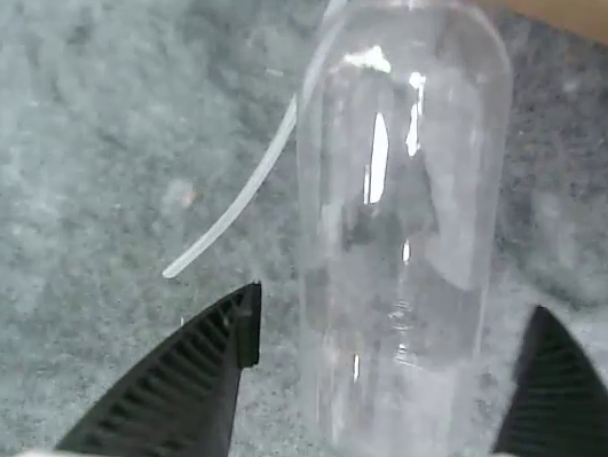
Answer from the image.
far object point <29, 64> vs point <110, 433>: Point <29, 64>
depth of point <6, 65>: 132 mm
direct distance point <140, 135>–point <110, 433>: 75 mm
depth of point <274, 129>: 130 mm
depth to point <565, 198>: 131 mm
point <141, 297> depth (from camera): 149 mm
